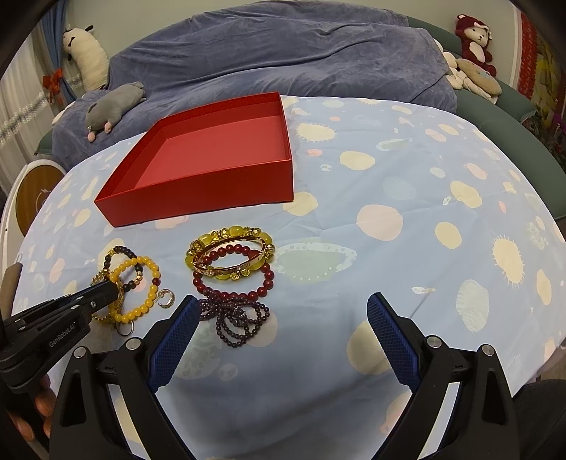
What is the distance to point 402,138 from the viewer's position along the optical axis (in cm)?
28.8

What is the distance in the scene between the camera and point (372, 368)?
12.0 cm

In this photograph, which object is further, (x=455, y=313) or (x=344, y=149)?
(x=344, y=149)

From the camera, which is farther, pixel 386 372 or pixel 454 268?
pixel 454 268

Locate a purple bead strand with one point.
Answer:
[233, 318]

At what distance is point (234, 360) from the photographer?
0.13 metres

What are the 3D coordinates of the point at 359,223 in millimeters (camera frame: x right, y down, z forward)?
(70, -14, 195)

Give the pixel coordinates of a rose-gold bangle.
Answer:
[233, 260]

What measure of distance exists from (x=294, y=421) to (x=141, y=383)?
0.348 feet

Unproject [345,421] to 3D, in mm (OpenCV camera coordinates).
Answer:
(39, 118, 100)

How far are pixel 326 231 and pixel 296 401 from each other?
140 millimetres

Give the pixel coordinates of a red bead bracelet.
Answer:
(244,283)

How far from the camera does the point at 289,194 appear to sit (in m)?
0.21

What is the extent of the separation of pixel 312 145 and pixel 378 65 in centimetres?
97.2

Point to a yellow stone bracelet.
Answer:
(230,235)

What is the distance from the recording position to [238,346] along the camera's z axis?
0.459 ft

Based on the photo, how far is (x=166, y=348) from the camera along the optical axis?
7.3 cm

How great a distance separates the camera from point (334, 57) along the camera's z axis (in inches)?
34.18

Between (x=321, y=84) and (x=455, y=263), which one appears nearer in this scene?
(x=455, y=263)

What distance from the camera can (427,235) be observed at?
0.18 m

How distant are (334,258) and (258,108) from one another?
0.31 m
